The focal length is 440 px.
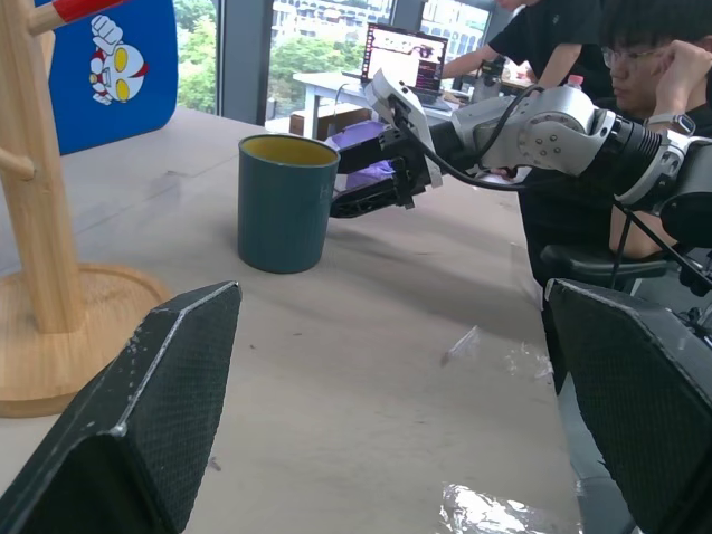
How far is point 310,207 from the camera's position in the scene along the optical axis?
324 millimetres

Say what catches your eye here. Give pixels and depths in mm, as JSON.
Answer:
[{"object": "person", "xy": [624, 56], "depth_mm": 817}, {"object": "mug", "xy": [283, 204], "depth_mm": 313}]

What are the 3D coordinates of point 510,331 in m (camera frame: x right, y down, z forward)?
(0.117, 0.049, 0.336)

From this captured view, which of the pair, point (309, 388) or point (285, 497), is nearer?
point (285, 497)

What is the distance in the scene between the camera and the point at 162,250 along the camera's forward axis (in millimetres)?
346

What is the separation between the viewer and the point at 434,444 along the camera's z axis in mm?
232

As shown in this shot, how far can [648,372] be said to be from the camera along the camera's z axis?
0.067m

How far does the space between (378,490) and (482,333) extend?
15.9 centimetres

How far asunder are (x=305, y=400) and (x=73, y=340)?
12.9cm

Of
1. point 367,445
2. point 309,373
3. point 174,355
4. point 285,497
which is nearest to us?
point 174,355

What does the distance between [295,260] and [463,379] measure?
5.99 inches

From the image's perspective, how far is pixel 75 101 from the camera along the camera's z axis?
0.442 m

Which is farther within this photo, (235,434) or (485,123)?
(485,123)

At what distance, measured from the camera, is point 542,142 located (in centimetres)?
33.5

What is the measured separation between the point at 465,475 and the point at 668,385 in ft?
0.587

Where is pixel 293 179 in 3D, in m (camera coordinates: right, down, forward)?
(-0.043, -0.060, 0.303)

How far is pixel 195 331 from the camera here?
0.075 metres

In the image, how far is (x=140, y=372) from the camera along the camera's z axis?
6.1 centimetres
